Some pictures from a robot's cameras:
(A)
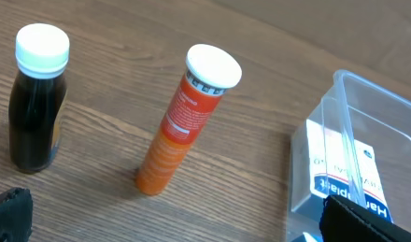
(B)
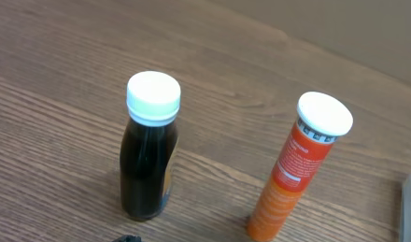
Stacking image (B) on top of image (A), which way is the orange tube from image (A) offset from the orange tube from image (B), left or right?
left
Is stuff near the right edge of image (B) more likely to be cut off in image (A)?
no
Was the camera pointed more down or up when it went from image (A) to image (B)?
up
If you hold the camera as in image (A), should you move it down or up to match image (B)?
up
